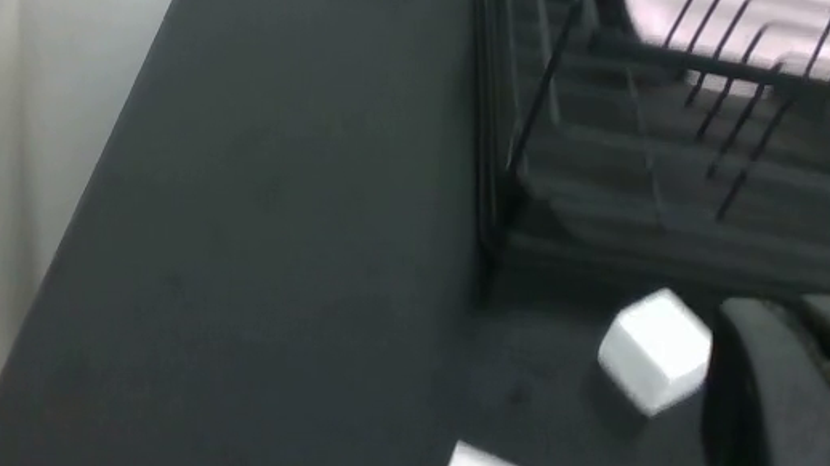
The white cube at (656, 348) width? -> Close to 47 millimetres.
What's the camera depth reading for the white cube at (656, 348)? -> It's about 423 millimetres away.
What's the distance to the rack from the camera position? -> Looks like 550 millimetres.
